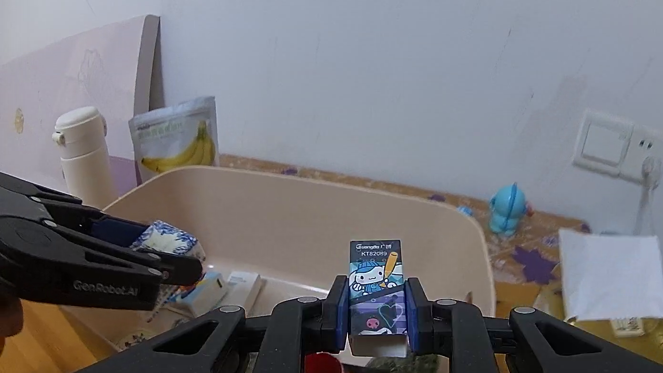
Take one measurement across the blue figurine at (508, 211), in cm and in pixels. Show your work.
Actual size ≈ 4.8 cm
Edge pixels: (492, 196), (519, 221)
Apparent size = √((519 - 492)² + (221 - 196)²) = 37 px
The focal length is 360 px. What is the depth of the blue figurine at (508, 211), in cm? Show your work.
Distance = focal length × actual size / apparent size = 360 × 4.8 / 37 = 46.7 cm
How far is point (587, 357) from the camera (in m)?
0.061
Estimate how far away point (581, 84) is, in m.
0.430
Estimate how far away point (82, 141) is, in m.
0.279
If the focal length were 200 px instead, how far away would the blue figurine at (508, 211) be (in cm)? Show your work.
Distance = focal length × actual size / apparent size = 200 × 4.8 / 37 = 25.9 cm
